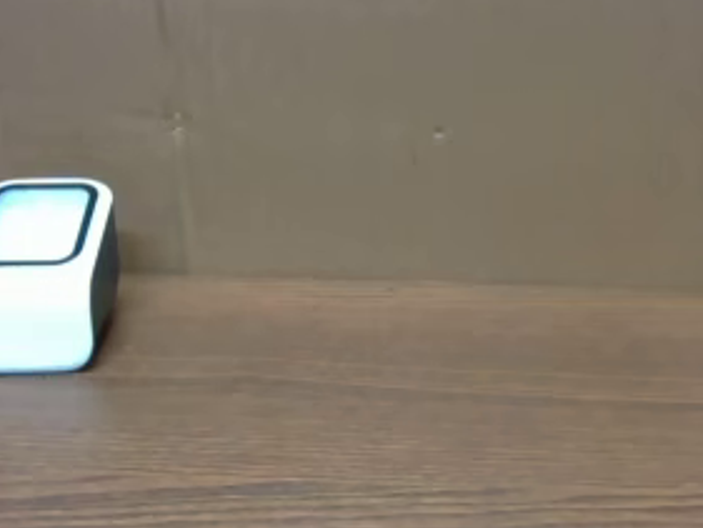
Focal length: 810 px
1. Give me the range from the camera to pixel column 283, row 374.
around 506 mm
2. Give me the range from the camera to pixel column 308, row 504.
around 388 mm
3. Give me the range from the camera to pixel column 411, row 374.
around 505 mm
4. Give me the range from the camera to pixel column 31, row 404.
around 477 mm
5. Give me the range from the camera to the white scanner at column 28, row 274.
around 496 mm
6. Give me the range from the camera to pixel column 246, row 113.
around 607 mm
